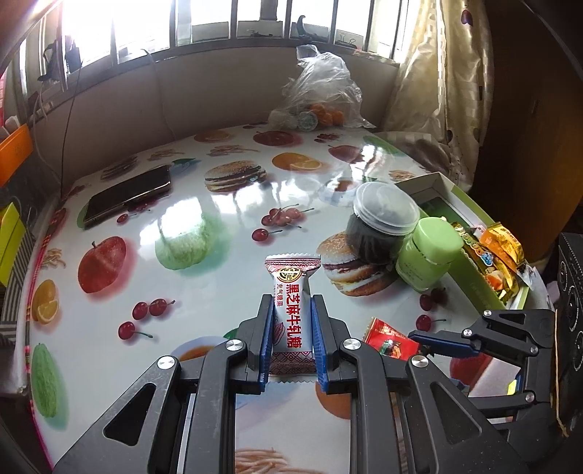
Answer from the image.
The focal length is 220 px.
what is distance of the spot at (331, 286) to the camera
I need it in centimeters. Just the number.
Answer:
20.8
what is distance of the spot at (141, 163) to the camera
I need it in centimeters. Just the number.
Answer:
35.1
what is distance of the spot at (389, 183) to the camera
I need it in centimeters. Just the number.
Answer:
33.7
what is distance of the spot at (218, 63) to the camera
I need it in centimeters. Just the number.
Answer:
36.5
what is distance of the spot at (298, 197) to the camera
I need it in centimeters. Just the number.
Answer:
29.2
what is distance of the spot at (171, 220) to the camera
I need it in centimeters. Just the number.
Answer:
25.2
